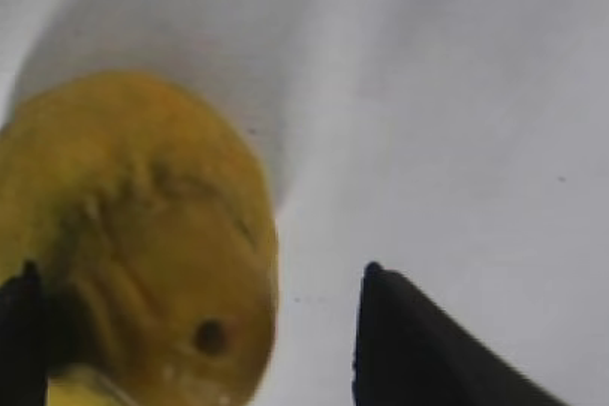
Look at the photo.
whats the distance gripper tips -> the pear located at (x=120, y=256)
1.9 cm

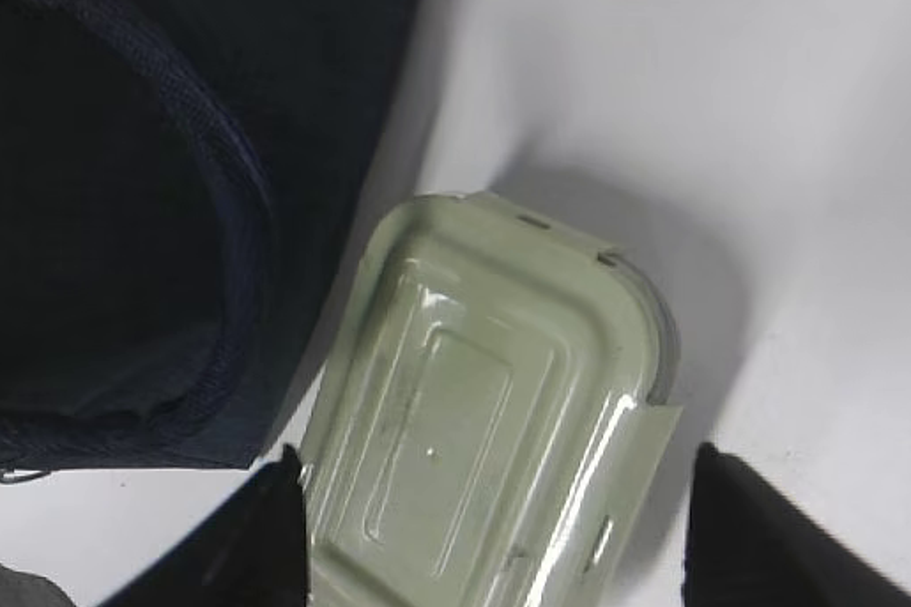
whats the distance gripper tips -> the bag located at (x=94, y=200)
15.7 cm

